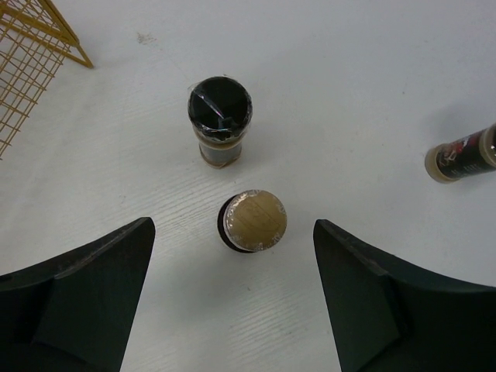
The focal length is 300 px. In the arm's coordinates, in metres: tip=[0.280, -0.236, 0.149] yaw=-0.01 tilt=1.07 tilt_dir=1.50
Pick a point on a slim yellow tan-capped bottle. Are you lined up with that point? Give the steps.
Slim yellow tan-capped bottle: pixel (252, 221)
Spot straight below the gripper: (233, 225)
Error right in the picture ≈ 0.007 m
Error up in the picture ≈ 0.001 m
Picture right, in the arm's axes = (cos(yaw), sin(yaw)) = (cos(-0.01), sin(-0.01)) = (1.000, -0.010)
Picture up, in the arm's axes = (-sin(yaw), cos(yaw)) = (0.010, 1.000)
Move = error right · picture right + error up · picture up = 0.007 · (1.000, -0.010) + 0.001 · (0.010, 1.000) = (0.007, 0.001) m
Goal = tip + move = (0.280, -0.236) + (0.007, 0.001) = (0.287, -0.235) m
Length of the move = √(0.007² + 0.001²) = 0.007 m
Lined up (within 0.02 m)? 0.007 < 0.02, so yes
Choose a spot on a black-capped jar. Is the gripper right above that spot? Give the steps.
Black-capped jar: pixel (221, 116)
Spot straight below the gripper: (233, 225)
Error right in the picture ≈ -0.007 m
Error up in the picture ≈ 0.069 m
Picture right, in the arm's axes = (cos(yaw), sin(yaw)) = (cos(-0.01), sin(-0.01)) = (1.000, -0.010)
Picture up, in the arm's axes = (-sin(yaw), cos(yaw)) = (0.010, 1.000)
Move = error right · picture right + error up · picture up = -0.007 · (1.000, -0.010) + 0.069 · (0.010, 1.000) = (-0.006, 0.069) m
Goal = tip + move = (0.280, -0.236) + (-0.006, 0.069) = (0.274, -0.167) m
Length of the move = √((-0.006)² + 0.069²) = 0.069 m
Lined up (within 0.02 m)? 0.069 ≥ 0.02, so no
